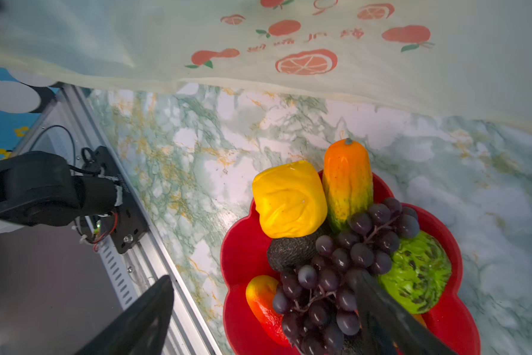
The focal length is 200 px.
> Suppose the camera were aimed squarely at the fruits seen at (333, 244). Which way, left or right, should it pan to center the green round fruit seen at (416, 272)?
right
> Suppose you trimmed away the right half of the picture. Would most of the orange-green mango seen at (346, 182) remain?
no
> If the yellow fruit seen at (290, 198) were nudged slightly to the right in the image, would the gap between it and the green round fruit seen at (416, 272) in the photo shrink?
yes
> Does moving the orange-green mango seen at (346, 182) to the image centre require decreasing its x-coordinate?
yes
